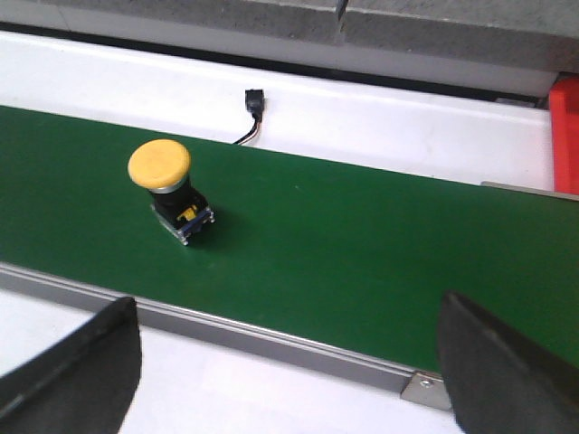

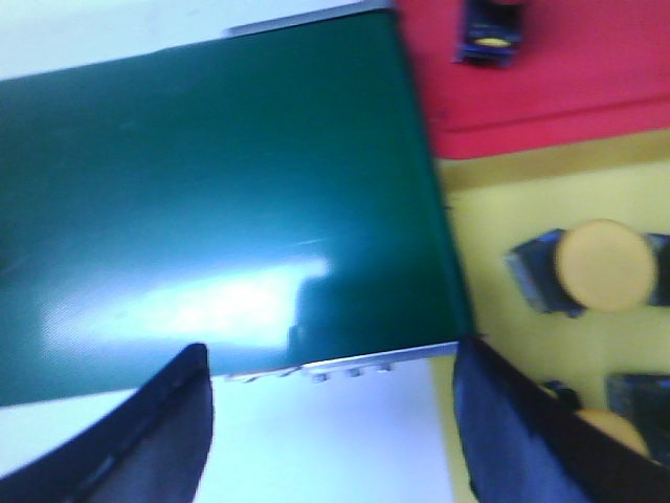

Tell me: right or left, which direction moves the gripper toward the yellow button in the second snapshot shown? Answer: Right.
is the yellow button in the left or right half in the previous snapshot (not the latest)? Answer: Left.
